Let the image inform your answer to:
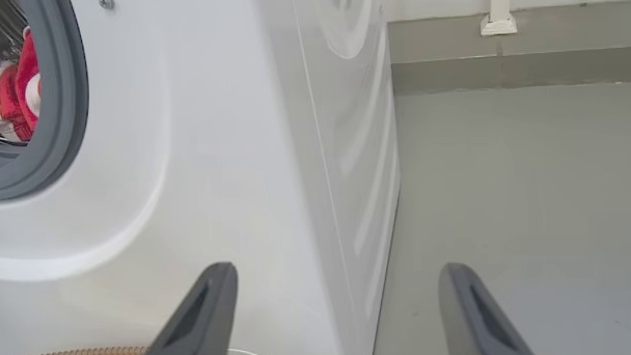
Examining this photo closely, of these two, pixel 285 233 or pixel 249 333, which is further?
pixel 249 333

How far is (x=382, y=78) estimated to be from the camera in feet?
1.96

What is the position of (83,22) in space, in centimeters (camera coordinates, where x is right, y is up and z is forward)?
(-13.8, 9.2, 30.4)

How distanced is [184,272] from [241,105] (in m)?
0.17

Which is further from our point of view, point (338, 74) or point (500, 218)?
point (500, 218)

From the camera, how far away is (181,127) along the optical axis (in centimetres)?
30.9

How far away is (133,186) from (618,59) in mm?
879

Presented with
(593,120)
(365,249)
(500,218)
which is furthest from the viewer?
(593,120)

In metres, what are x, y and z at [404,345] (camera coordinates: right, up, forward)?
(0.099, -0.188, 0.561)

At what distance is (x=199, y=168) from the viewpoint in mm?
326

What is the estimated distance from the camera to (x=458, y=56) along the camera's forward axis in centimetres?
95.9

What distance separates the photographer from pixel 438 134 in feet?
2.93

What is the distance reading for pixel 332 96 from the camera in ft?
1.25

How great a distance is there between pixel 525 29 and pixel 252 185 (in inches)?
34.48

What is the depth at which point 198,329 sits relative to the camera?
0.07m

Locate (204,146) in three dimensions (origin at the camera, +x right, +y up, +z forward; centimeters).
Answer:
(-6.8, 1.8, 31.4)

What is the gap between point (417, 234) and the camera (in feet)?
2.30

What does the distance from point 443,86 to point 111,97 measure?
2.518 ft

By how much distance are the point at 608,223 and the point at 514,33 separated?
49.1 centimetres

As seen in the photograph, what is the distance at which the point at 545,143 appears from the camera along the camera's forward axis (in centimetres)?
81.4

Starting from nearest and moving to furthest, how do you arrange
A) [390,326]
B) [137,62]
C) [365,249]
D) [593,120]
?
1. [137,62]
2. [365,249]
3. [390,326]
4. [593,120]

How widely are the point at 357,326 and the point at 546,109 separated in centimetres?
62.1
